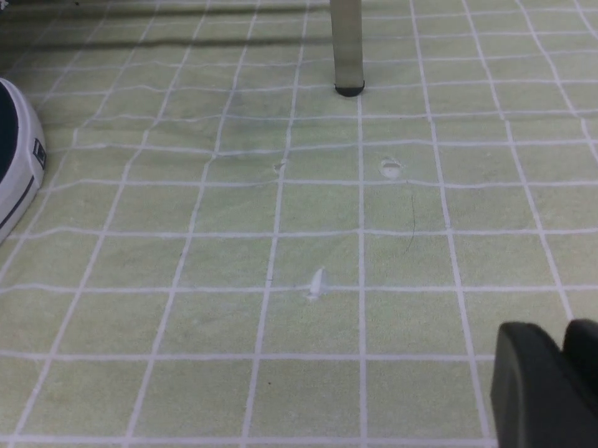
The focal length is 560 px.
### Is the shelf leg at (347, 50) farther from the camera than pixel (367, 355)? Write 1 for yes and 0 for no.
1

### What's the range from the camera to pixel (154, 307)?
About 287 mm.

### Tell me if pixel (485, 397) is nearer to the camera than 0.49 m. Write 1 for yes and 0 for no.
1

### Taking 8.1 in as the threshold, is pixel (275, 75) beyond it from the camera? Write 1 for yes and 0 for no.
1

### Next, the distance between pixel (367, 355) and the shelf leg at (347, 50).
It's about 221 mm.

